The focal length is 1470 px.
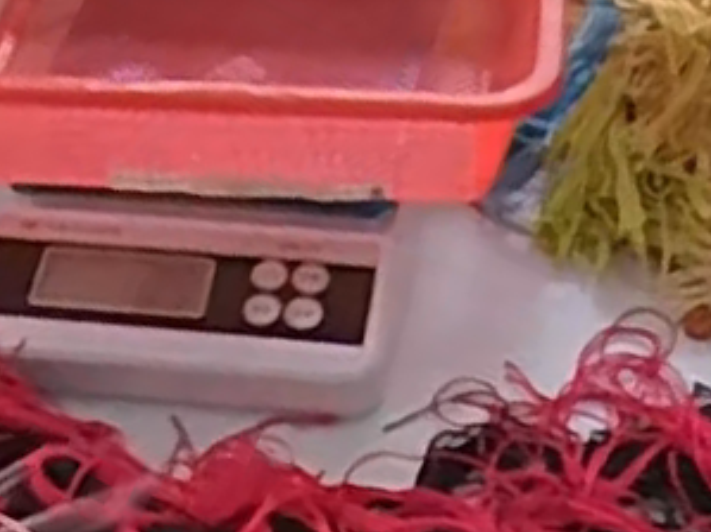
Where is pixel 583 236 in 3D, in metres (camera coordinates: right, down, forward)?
(0.085, -0.011, 0.549)

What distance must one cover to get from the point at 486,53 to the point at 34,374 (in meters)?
0.222

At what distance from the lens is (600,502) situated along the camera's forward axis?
454mm

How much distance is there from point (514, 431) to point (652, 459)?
0.150 ft

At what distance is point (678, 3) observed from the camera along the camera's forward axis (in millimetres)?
535

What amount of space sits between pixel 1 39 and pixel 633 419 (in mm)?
292

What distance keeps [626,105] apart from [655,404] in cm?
11.8

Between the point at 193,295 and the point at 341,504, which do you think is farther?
the point at 193,295

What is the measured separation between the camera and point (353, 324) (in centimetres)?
50.1

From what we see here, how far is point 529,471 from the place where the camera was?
0.471 meters

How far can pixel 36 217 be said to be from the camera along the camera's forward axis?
1.773 feet

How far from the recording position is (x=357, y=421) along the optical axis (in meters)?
0.502

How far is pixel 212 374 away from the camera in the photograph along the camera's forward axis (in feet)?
1.670

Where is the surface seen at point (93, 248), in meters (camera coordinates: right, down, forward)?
(-0.094, -0.006, 0.532)

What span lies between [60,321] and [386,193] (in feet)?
0.401

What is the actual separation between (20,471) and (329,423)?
0.109 m

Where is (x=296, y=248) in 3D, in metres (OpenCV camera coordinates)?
(-0.021, -0.006, 0.526)

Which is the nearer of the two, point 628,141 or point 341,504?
point 341,504

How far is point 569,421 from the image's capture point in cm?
49.3

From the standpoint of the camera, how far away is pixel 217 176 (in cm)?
51.2

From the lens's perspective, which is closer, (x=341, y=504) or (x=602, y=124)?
(x=341, y=504)
